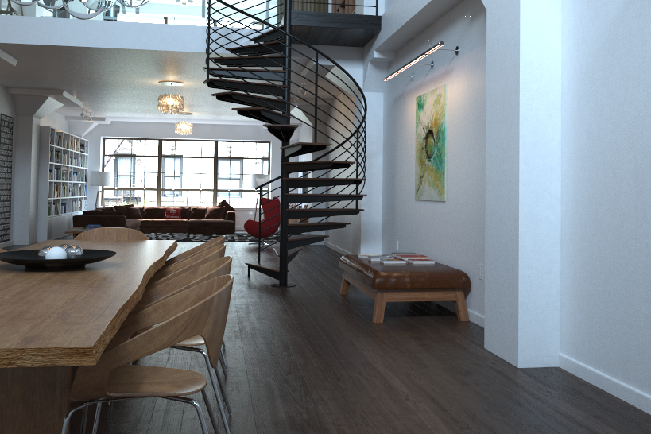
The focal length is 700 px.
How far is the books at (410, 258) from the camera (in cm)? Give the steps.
Endpoints: (396, 257), (428, 258)
Physical span: about 33.4 cm
Span in pixels = sqrt((428 - 396)^2 + (258 - 257)^2) = 32 px
Distance = focal length * physical span / span in pixels = 700 * 33.4 / 32 = 730.6 cm
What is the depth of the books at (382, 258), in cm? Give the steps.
Endpoints: (369, 258), (394, 257)
Physical span: about 26.1 cm
Span in pixels = sqrt((394 - 369)^2 + (258 - 257)^2) = 25 px
Distance = focal length * physical span / span in pixels = 700 * 26.1 / 25 = 730.8 cm
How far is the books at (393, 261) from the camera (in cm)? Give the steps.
Endpoints: (380, 262), (406, 261)
Physical span: about 26.3 cm
Span in pixels = sqrt((406 - 380)^2 + (262 - 261)^2) = 26 px
Distance = focal length * physical span / span in pixels = 700 * 26.3 / 26 = 708.1 cm
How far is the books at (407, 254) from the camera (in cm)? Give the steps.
Endpoints: (395, 255), (421, 255)
Physical span: about 27.6 cm
Span in pixels = 421 - 395 = 26 px
Distance = focal length * physical span / span in pixels = 700 * 27.6 / 26 = 743.1 cm
